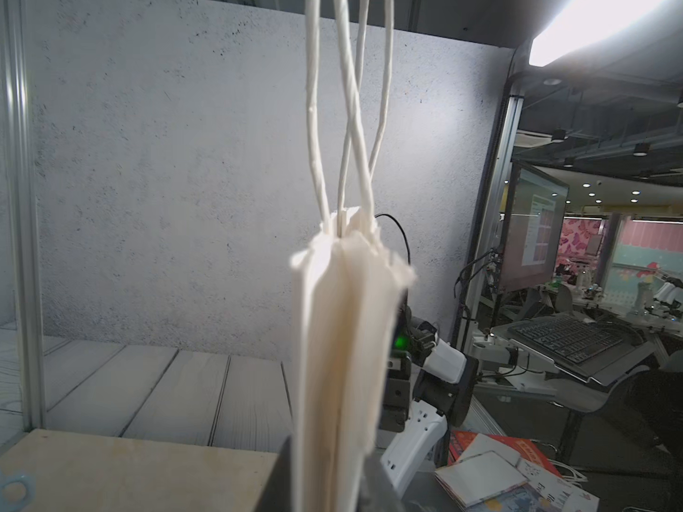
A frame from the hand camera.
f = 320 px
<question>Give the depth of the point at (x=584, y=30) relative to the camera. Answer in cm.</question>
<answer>49.0 cm</answer>
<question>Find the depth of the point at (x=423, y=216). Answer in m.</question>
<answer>0.728 m</answer>
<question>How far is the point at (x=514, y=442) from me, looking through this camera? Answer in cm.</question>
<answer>91.2 cm</answer>
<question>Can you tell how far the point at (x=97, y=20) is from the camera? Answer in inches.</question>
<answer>23.9 in</answer>
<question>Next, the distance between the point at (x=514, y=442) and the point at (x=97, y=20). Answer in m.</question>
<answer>1.374 m</answer>
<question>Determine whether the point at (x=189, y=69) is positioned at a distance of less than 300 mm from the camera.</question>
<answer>No</answer>
